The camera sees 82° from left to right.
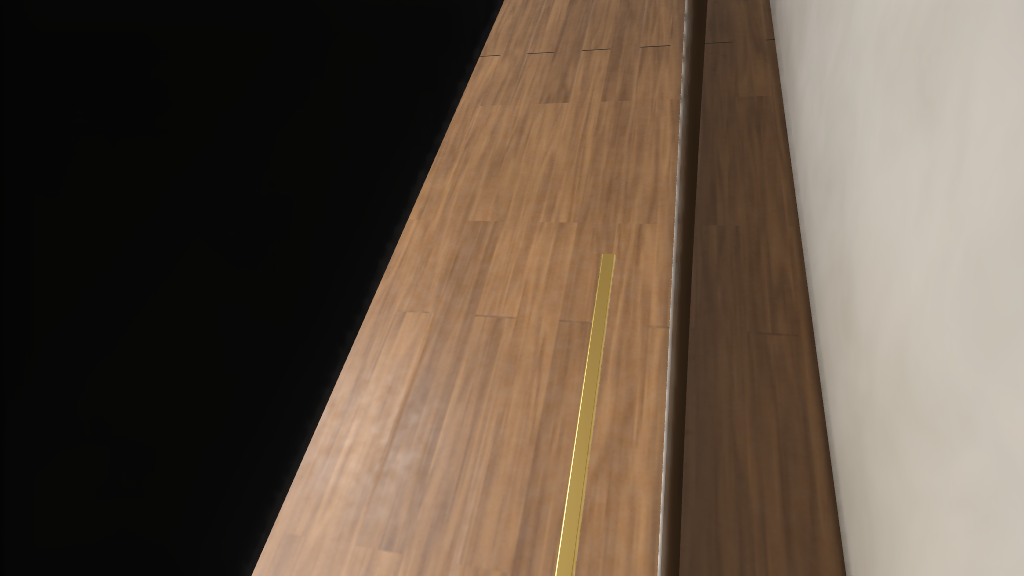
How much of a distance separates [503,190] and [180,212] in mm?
2253

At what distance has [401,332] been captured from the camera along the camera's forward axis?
1.958 meters

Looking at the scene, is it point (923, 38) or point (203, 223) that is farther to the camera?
point (923, 38)

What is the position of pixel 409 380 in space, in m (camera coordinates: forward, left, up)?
(1.830, 0.317, -0.286)

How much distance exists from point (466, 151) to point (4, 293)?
253.1cm

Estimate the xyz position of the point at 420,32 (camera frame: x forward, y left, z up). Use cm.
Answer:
(20.8, 3.2, 9.0)

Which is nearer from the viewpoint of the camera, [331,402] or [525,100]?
[331,402]

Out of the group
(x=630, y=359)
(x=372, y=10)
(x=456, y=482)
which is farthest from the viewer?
(x=630, y=359)

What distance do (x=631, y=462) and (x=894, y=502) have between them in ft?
2.032

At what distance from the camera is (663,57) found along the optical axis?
2.746 metres

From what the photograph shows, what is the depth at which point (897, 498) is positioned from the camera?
103.7 cm

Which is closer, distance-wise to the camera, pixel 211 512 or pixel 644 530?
pixel 211 512

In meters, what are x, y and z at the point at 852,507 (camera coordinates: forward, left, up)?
(1.278, -0.737, -0.475)

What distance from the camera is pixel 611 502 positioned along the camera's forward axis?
1.486 m

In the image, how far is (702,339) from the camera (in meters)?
1.743

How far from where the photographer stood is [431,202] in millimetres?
2362

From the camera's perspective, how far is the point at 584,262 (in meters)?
2.017

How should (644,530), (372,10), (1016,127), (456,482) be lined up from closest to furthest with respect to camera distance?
(372,10) < (1016,127) < (644,530) < (456,482)

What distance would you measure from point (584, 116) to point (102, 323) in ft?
8.526

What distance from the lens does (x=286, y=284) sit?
0.142 metres

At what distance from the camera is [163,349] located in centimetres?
10.8

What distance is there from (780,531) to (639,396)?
470 millimetres

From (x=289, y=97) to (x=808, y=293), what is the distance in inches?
74.65
